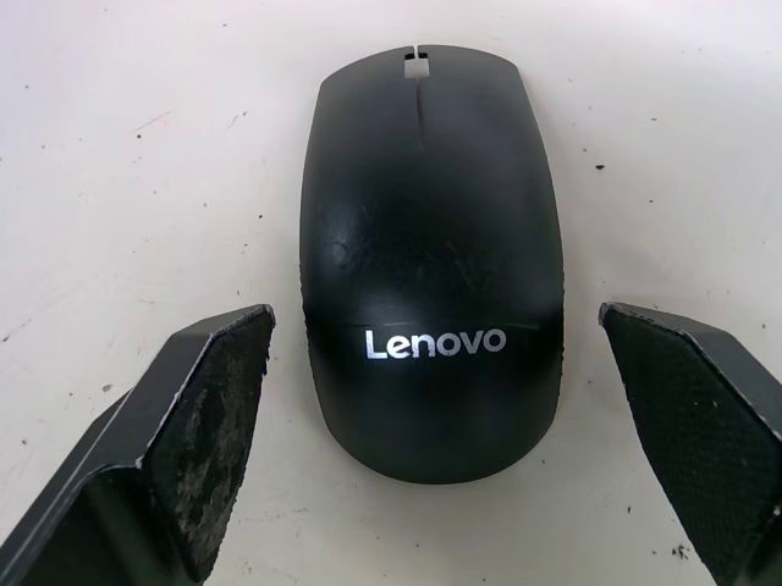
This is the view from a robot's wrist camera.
**Is the mouse cover's width bigger than 80 mm?
1) No
2) Yes**
1

